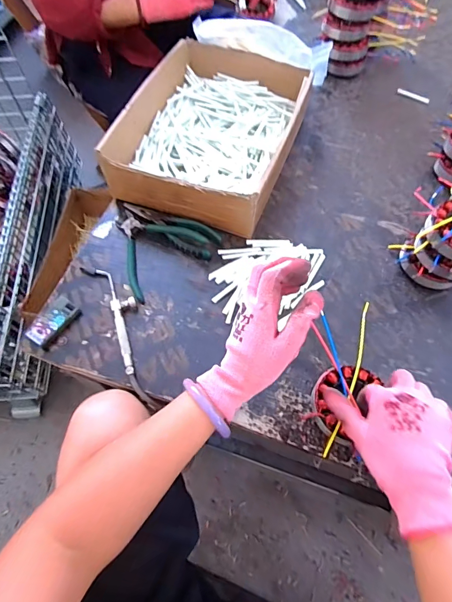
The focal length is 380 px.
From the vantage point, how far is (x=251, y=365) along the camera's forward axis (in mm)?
348

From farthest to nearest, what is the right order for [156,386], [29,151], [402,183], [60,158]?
[60,158], [29,151], [402,183], [156,386]

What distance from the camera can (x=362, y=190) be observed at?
0.615 metres

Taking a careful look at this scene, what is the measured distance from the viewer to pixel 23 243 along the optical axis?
0.869 metres

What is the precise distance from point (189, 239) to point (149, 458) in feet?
1.006

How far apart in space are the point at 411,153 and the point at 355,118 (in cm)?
12.6

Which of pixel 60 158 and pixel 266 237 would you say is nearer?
pixel 266 237

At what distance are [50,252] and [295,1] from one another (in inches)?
31.92

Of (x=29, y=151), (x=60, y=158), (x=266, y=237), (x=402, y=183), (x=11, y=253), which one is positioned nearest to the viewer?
(x=266, y=237)

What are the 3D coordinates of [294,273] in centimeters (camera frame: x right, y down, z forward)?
(6.6, -2.7, 36.4)

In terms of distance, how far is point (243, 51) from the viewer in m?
0.657

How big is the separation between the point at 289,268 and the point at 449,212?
0.263 meters

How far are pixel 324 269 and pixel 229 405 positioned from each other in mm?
268

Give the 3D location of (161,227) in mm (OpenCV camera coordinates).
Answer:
(-94, -107, 548)

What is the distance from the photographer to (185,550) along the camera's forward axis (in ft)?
1.368

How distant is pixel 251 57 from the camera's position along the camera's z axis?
66.4cm

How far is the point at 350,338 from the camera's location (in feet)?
1.589

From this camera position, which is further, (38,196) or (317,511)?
(38,196)

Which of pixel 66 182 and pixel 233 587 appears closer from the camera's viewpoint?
pixel 233 587

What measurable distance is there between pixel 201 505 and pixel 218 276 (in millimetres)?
638

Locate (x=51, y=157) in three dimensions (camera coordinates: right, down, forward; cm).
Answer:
(-49.3, -40.6, 105.9)

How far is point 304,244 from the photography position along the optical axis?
0.551 m

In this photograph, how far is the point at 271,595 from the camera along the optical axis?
811 millimetres
